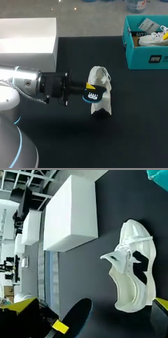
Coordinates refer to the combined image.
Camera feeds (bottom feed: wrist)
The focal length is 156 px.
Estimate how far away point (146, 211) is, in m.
0.495
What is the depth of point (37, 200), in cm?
391.8
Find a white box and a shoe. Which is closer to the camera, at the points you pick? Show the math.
White box: pixel (70, 213), depth ~ 64.2 cm
Shoe: pixel (133, 265), depth ~ 42.0 cm
Comparison: 42.0 < 64.2
Answer: shoe
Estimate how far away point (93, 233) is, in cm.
69.3
